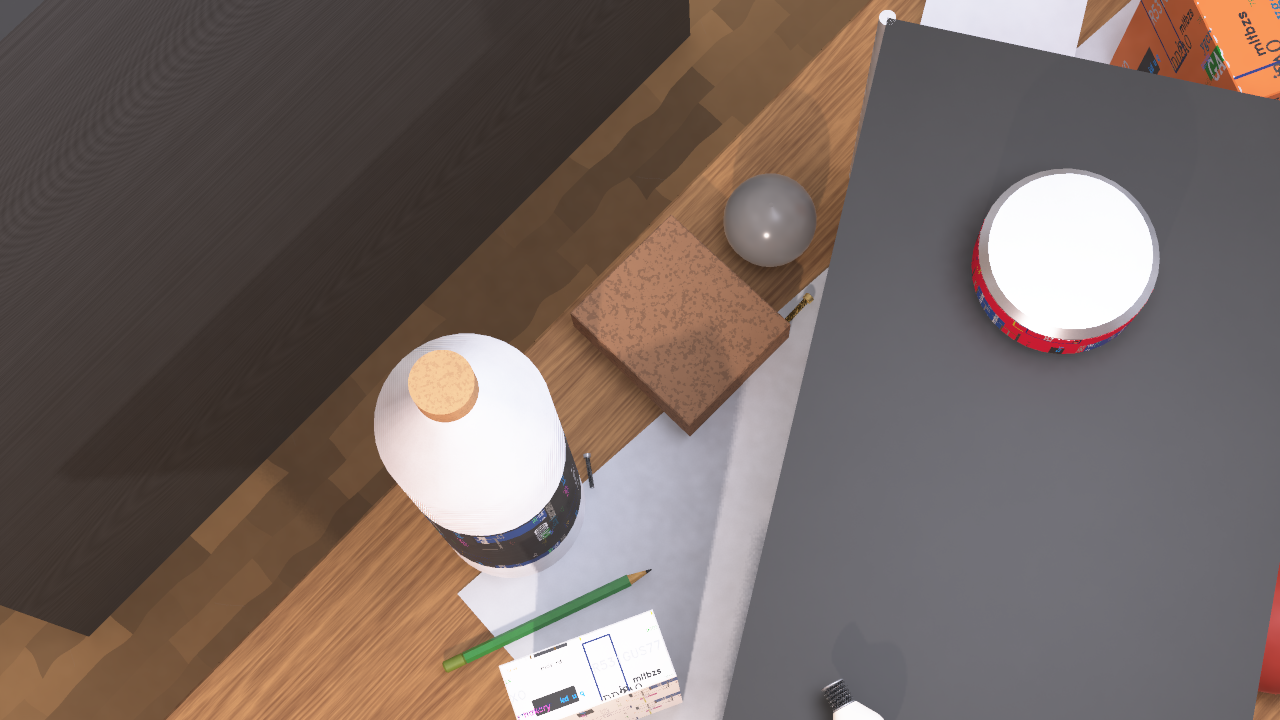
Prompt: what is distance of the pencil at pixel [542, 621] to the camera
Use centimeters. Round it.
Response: about 114 centimeters

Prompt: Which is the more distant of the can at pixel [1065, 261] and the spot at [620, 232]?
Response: the spot at [620, 232]

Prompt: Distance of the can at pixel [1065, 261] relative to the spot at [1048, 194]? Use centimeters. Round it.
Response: about 3 centimeters

